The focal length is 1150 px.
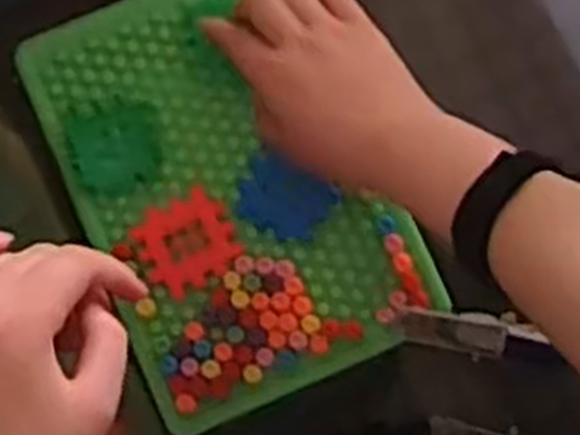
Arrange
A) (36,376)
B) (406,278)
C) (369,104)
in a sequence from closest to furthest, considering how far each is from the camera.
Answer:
(36,376)
(369,104)
(406,278)

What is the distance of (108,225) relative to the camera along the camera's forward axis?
66.4 cm

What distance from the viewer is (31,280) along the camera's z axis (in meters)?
0.42

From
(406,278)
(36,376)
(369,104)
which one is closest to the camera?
(36,376)

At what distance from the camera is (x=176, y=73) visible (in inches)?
26.38

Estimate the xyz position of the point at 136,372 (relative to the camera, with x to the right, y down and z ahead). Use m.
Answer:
(-0.085, 0.086, 0.644)

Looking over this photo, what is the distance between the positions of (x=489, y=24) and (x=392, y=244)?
14.9 cm

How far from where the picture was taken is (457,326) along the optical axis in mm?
614

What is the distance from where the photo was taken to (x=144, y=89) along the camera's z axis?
66.8 cm

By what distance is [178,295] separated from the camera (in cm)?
64.9

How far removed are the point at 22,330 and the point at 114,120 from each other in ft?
0.86

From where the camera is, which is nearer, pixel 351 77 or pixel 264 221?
pixel 351 77

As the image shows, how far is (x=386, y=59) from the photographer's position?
0.58 metres

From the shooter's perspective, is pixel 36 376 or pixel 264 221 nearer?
pixel 36 376

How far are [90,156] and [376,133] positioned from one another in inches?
7.26

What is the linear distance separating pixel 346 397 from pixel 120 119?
203 millimetres

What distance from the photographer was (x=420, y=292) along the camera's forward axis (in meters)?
0.62

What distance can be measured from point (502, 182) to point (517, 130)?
0.502 feet

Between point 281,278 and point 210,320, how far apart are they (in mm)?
45

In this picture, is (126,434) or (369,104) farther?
(126,434)

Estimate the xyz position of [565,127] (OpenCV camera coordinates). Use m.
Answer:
(0.161, -0.052, 0.663)

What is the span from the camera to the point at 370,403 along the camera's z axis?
651 mm

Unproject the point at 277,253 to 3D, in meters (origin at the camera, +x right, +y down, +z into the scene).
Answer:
(-0.007, 0.021, 0.652)
